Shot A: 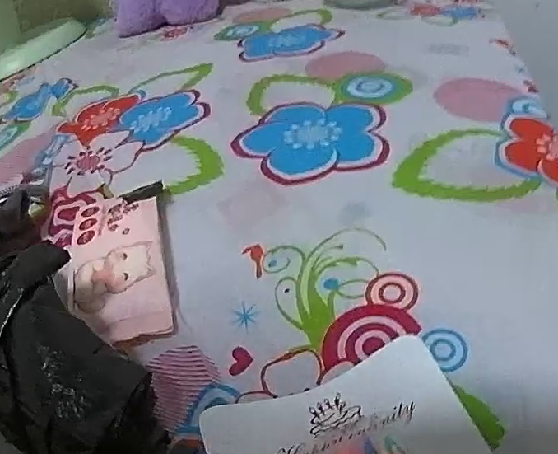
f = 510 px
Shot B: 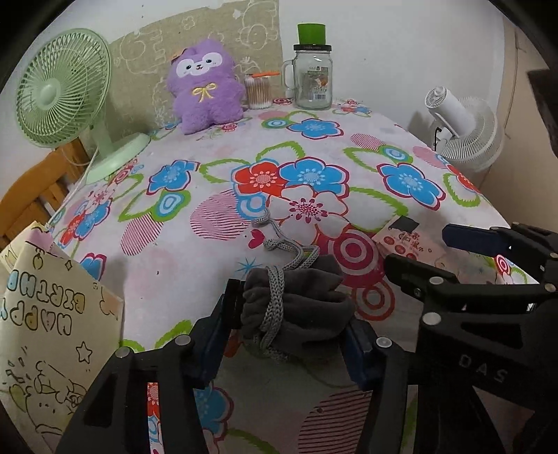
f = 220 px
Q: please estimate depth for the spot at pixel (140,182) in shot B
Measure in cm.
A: 24.2
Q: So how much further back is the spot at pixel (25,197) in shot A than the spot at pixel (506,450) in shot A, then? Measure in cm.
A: 10.7
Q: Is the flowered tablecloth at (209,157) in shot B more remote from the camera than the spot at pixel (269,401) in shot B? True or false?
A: True
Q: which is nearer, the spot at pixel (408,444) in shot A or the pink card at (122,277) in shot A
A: spot at pixel (408,444) in shot A
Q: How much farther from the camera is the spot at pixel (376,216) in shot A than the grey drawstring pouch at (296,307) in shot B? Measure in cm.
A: 10.6
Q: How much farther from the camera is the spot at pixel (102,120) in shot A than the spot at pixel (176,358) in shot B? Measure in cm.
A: 26.5
